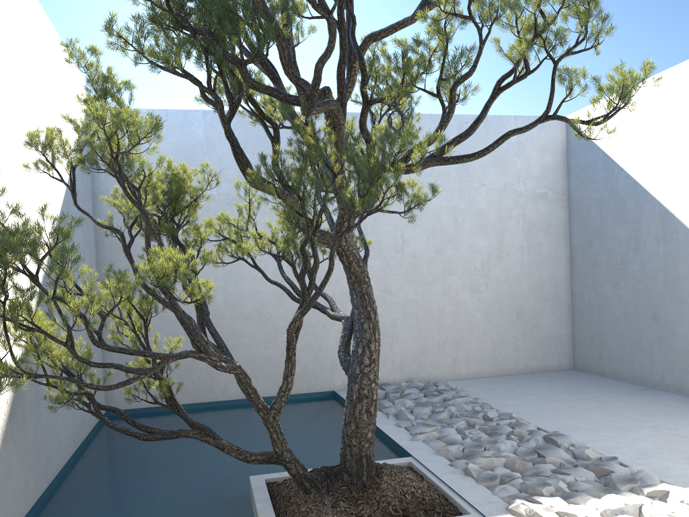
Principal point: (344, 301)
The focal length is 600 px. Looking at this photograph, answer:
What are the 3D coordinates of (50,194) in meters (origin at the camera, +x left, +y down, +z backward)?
(1.92, -0.70, -3.88)

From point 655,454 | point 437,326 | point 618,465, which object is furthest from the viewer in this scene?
point 437,326

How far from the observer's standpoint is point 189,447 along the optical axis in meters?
4.30

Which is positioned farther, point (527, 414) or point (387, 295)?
point (387, 295)

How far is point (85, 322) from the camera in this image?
205cm

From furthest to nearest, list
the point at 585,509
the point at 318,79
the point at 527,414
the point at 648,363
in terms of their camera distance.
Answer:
the point at 648,363 > the point at 527,414 > the point at 585,509 > the point at 318,79

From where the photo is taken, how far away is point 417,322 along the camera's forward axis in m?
6.13

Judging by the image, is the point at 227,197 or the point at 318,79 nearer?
the point at 318,79

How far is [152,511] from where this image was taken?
10.2ft

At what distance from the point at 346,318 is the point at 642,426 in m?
2.41

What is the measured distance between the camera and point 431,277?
615cm

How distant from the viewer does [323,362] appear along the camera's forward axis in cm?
591

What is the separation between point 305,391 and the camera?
5882 millimetres

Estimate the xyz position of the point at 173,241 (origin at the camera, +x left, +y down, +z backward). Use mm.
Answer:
(902, -318, -3136)

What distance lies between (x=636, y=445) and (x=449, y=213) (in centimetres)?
315

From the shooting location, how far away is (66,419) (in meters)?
3.96

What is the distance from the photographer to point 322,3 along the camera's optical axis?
1788 millimetres

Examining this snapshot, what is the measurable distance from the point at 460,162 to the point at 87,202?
153 inches

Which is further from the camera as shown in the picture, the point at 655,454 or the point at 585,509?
the point at 655,454

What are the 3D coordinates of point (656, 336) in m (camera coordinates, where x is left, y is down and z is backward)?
(-2.79, 0.31, -5.33)

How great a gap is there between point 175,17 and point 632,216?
187 inches

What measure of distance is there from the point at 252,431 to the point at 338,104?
3.01 metres

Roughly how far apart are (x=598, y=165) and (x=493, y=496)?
4201 millimetres
